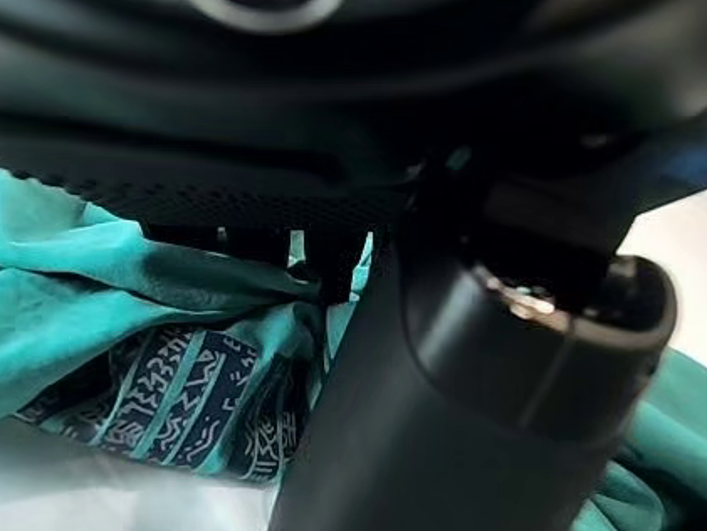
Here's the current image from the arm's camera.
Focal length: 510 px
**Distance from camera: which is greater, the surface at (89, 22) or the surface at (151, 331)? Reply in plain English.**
The surface at (151, 331) is the farther one.

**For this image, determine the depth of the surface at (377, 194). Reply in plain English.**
Around 7.1 cm.

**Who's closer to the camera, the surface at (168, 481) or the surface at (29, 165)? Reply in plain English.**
The surface at (29, 165) sits closer.

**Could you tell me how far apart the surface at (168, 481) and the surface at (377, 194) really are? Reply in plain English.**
Estimated: 9.5 cm.

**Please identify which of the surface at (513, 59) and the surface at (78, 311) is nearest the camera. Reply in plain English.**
The surface at (513, 59), it seems.

